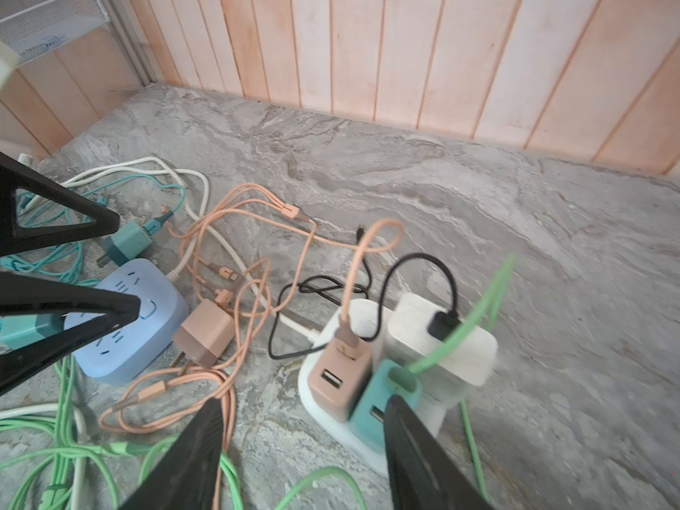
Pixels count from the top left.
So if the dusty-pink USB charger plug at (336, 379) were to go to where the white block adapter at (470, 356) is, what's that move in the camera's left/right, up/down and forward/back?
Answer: right: 2.8 in / up: 0.7 in / back: 0.5 in
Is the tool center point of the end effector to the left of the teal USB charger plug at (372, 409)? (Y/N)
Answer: Y
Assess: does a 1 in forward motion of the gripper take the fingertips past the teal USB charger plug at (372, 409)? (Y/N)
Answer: N
